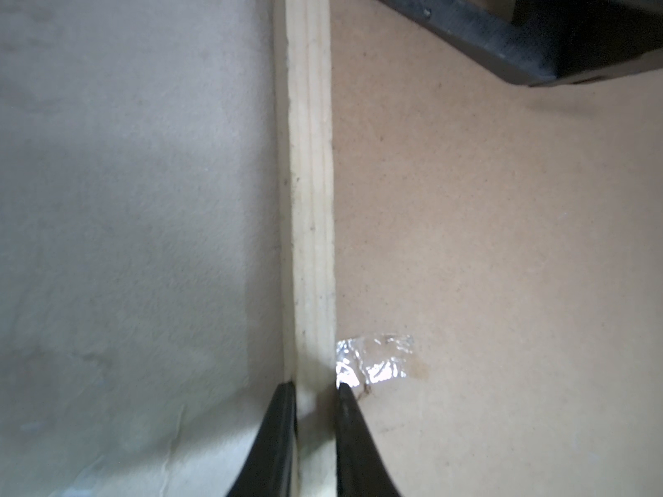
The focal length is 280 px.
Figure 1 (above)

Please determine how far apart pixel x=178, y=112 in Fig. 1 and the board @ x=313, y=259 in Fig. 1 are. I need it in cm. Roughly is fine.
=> Around 6 cm.
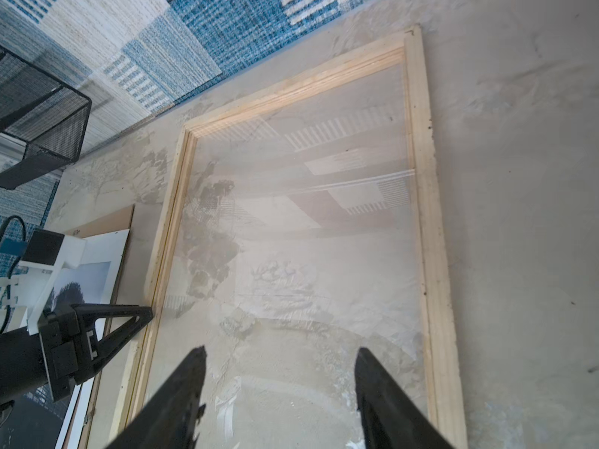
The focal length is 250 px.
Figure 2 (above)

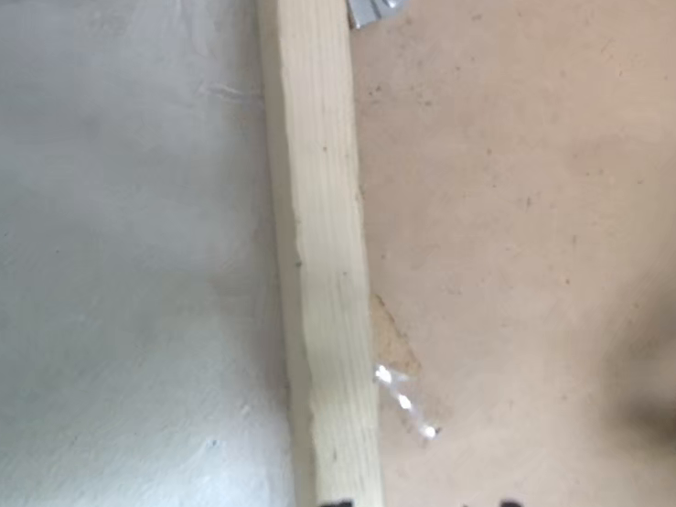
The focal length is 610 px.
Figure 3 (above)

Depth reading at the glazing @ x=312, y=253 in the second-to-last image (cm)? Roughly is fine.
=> Looks like 25 cm.
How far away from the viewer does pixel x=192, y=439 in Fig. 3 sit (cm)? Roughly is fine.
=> 14 cm, roughly.
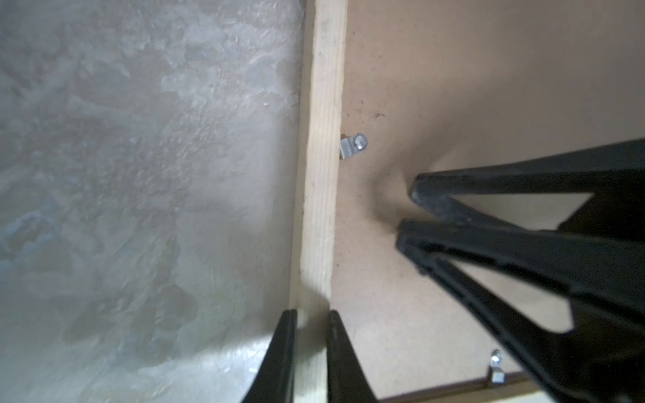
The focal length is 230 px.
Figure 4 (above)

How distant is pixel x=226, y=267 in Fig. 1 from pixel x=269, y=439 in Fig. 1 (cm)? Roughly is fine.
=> ~5 cm
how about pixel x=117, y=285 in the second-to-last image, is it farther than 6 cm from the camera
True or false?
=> True
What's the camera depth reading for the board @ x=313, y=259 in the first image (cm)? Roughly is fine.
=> Close to 9 cm.
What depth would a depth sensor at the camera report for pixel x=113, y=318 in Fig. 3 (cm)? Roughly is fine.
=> 13 cm, roughly.
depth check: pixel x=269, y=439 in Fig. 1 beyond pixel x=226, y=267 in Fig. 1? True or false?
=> False
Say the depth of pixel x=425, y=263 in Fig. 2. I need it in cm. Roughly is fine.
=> Pixel x=425, y=263 in Fig. 2 sits about 20 cm away.
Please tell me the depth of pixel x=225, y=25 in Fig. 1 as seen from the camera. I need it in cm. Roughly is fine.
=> Roughly 9 cm.
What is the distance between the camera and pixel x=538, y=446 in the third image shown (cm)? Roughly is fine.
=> Roughly 15 cm.
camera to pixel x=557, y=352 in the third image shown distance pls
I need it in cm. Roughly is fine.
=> It's 15 cm away.
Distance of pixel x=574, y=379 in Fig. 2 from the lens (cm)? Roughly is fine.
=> Depth: 15 cm.
